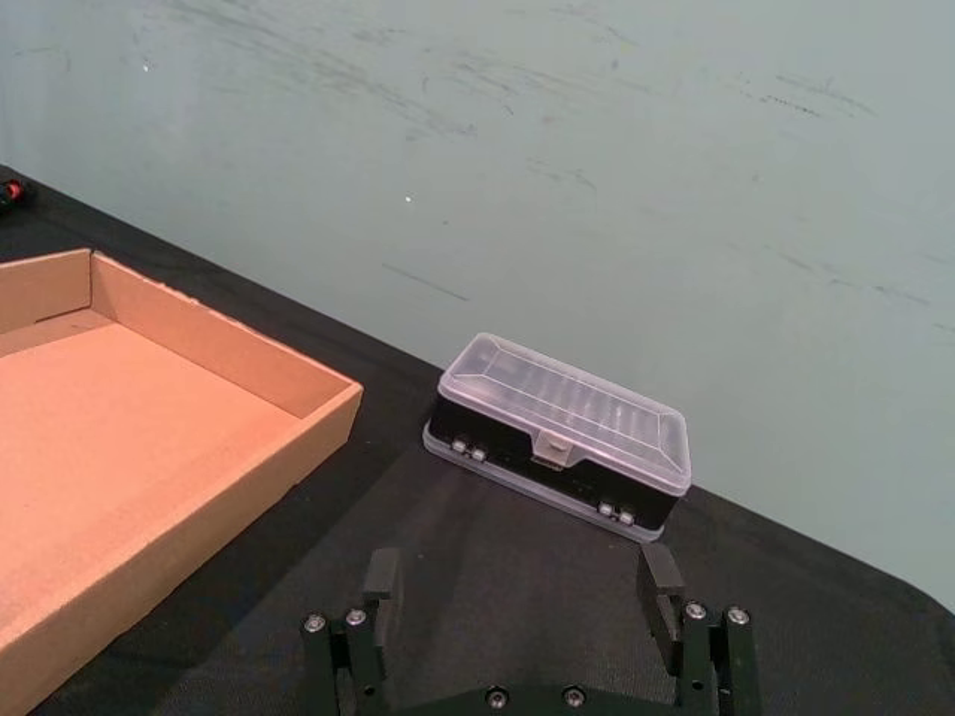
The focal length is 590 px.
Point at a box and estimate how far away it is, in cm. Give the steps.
Pixel: (534, 424)
Edges: (439, 384), (687, 488)
Span in the image = √((687 - 439)² + (488 - 384)²) = 269 px
Actual span ≈ 15.1 cm
Depth = focal length × actual span / span in the image = 590 × 15.1 / 269 = 33.1 cm
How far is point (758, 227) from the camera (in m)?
0.586
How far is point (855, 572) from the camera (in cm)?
39.2
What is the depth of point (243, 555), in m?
0.253
